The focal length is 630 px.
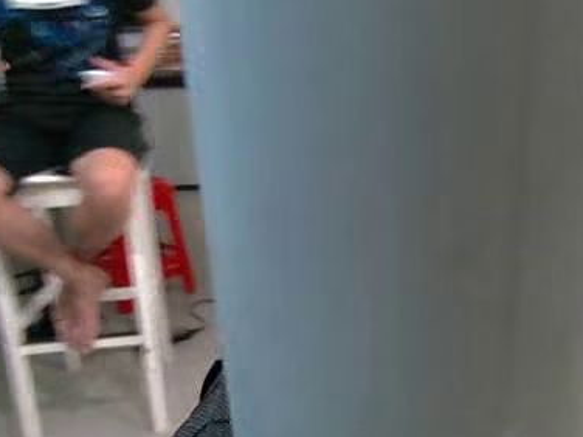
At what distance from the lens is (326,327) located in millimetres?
53

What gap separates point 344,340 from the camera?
5.2 centimetres

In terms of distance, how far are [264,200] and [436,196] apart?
1.5 cm

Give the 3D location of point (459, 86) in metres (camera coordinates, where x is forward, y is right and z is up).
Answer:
(0.044, 0.012, 0.009)

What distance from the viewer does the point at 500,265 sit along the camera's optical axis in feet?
0.15

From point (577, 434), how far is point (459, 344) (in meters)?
0.01

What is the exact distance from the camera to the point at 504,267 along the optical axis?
4.7 cm

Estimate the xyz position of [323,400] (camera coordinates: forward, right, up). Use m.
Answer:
(0.055, 0.003, -0.016)

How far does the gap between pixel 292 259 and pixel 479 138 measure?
18 millimetres

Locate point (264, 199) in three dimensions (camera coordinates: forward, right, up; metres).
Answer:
(0.053, -0.002, 0.001)

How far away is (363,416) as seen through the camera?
2.11 inches

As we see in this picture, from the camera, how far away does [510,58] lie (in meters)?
0.04

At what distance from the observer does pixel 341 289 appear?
0.167ft

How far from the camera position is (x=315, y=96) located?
0.157 feet

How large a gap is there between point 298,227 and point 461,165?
1.4cm

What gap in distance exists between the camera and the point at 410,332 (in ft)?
0.16
